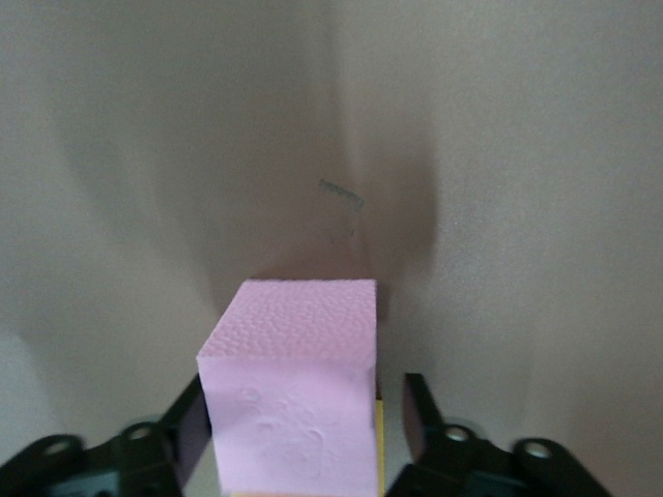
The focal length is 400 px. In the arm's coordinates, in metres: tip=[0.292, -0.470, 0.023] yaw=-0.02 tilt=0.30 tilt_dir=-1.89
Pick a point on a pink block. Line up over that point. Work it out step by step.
Pink block: pixel (286, 361)
Spot straight below the gripper: (309, 404)
Gap right in the image ≈ -0.002 m
Gap up in the image ≈ 0.039 m
Image right, in the arm's axes = (cos(yaw), sin(yaw)) = (cos(-0.02), sin(-0.02)) = (1.000, -0.020)
Image up, in the arm's axes = (-sin(yaw), cos(yaw)) = (0.020, 1.000)
Move = gap right * image right + gap up * image up = -0.002 * (1.000, -0.020) + 0.039 * (0.020, 1.000) = (-0.001, 0.039) m
New position = tip + move = (0.292, -0.470) + (-0.001, 0.039) = (0.291, -0.431) m
Length of the move = sqrt((-0.001)^2 + 0.039^2) = 0.039 m
Lined up before the move (within 0.02 m)? 0.039 >= 0.02, so no
